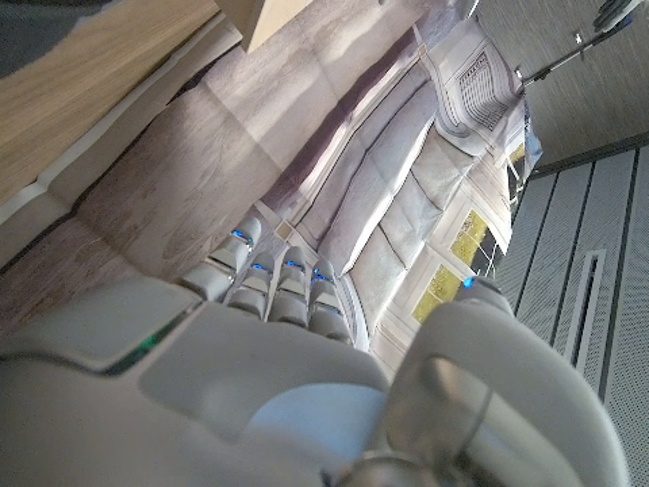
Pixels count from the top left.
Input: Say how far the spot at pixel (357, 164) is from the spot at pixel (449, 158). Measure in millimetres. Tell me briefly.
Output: approx 361mm
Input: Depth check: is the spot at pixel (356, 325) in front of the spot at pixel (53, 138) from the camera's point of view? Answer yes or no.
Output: No
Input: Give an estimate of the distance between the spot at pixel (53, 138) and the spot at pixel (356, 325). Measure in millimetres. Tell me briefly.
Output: Estimated: 523mm.
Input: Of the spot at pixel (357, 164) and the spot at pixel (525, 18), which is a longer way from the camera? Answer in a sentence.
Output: I'd go with the spot at pixel (525, 18).
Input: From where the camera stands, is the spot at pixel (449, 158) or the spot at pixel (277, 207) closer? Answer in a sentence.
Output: The spot at pixel (277, 207) is closest.
